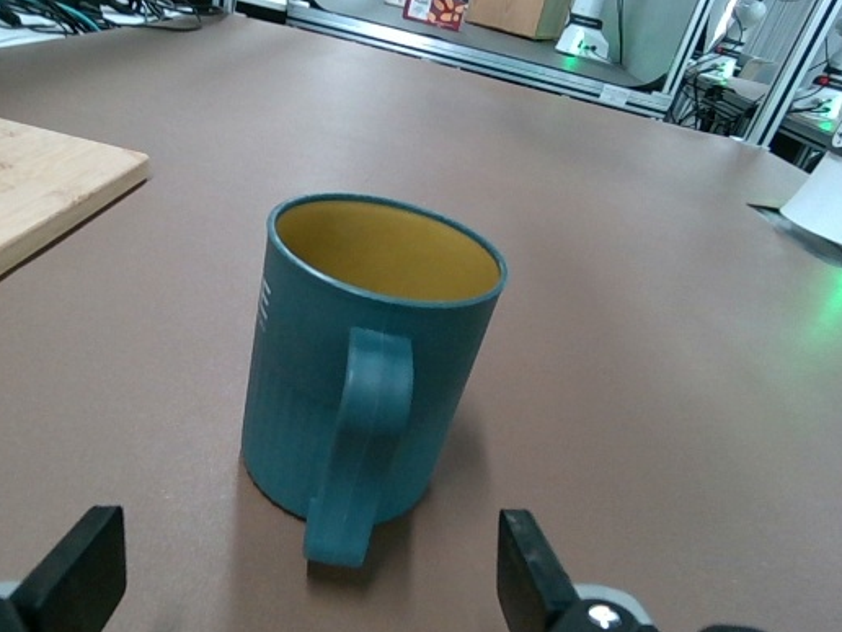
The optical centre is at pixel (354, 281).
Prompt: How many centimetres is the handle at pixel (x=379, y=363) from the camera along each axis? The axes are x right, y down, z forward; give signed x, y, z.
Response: [0.7, 2.2, 16.7]

